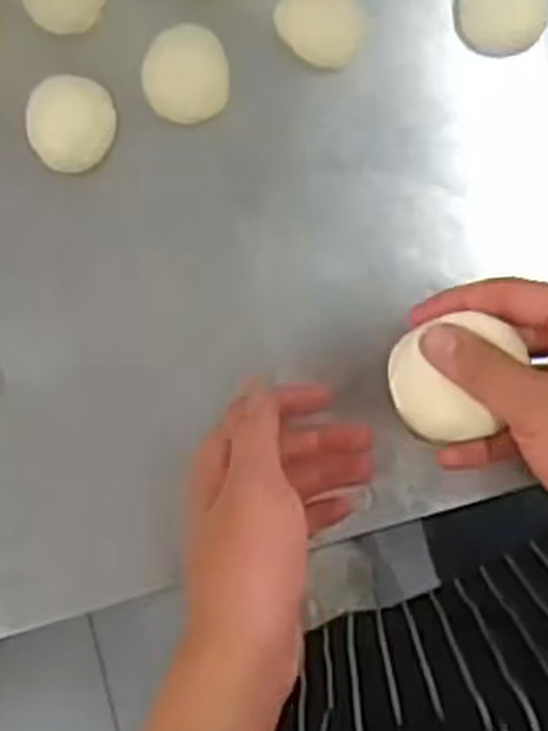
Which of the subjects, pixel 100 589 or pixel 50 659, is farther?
pixel 50 659

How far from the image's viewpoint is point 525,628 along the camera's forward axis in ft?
2.539

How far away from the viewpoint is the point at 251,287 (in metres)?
0.644

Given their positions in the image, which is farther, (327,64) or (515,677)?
(515,677)

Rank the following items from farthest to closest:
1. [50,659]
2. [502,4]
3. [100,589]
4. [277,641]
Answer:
[50,659] → [100,589] → [502,4] → [277,641]

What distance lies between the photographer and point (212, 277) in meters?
0.643

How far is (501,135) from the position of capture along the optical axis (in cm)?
63.9

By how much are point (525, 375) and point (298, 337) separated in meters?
0.204

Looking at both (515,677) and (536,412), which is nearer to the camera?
(536,412)

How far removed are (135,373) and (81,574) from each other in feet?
0.421

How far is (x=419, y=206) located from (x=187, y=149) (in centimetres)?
13.9

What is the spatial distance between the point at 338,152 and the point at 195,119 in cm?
8.5

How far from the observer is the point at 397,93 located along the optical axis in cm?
64.2

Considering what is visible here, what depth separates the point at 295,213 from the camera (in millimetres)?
644

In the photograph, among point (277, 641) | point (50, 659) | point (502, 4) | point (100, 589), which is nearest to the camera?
point (277, 641)

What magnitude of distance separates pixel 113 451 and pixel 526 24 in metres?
0.339

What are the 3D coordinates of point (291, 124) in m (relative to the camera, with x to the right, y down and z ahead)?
(0.010, -0.139, 0.642)

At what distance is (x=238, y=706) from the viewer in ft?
1.417

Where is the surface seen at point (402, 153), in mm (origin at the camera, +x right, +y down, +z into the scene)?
(75, -123, 645)

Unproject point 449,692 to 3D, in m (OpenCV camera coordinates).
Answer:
(0.108, 0.201, 0.681)

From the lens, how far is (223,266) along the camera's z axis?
643 mm

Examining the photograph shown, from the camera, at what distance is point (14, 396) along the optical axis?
645 millimetres

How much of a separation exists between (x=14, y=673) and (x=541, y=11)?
1.154 metres
